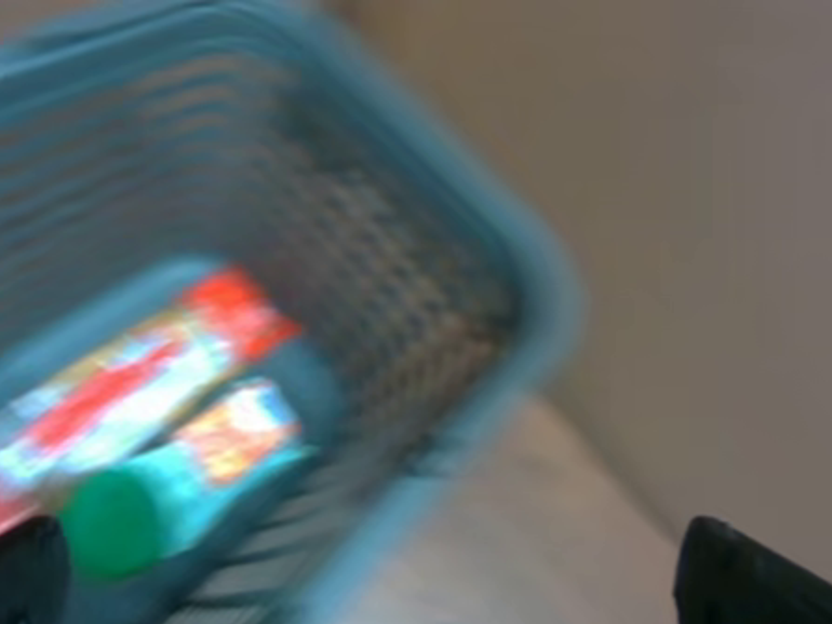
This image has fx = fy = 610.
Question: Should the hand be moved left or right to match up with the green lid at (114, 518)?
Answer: Left for the green lid at (114, 518).

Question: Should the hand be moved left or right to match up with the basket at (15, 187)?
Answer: Left for the basket at (15, 187).

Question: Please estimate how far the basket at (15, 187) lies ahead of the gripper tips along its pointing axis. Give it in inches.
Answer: 11.7in in the pointing direction.

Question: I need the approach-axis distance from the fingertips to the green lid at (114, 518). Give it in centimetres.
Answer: 22.9cm or so.

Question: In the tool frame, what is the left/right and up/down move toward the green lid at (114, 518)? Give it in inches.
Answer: The gripper should go 6.4in to the left and 8.1in down.

